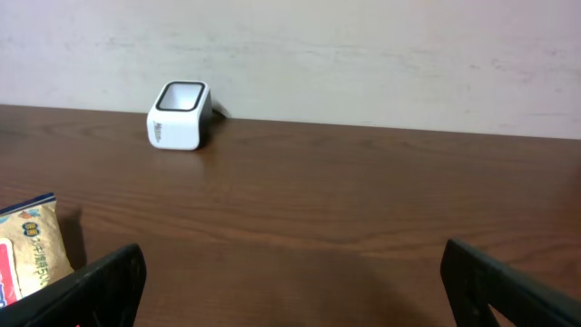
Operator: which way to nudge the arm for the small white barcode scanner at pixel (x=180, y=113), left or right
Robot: left
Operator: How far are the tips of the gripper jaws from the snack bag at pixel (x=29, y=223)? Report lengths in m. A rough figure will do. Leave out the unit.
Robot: 0.32
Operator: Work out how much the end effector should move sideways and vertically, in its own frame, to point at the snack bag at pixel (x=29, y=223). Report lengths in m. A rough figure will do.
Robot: left by 0.26, then down by 0.10
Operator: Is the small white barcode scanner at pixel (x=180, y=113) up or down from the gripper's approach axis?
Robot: down
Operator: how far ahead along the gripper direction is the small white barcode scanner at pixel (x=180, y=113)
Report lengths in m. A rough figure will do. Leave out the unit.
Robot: 0.39
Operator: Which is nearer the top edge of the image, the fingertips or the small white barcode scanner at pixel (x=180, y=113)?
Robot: the small white barcode scanner at pixel (x=180, y=113)
